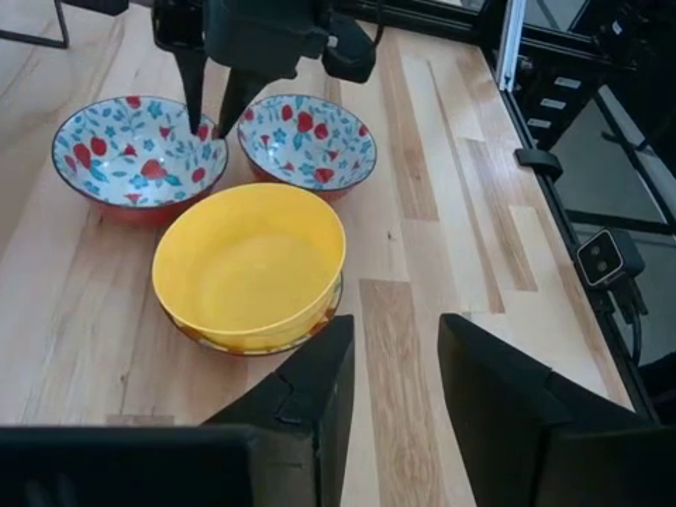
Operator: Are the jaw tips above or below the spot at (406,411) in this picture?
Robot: above
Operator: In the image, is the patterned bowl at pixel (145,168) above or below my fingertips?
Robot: above
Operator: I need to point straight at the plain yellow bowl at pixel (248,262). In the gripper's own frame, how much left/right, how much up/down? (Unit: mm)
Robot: 89 left and 58 down
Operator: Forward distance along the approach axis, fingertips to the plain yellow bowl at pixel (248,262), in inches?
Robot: 8.1
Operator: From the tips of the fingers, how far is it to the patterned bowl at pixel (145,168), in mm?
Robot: 346
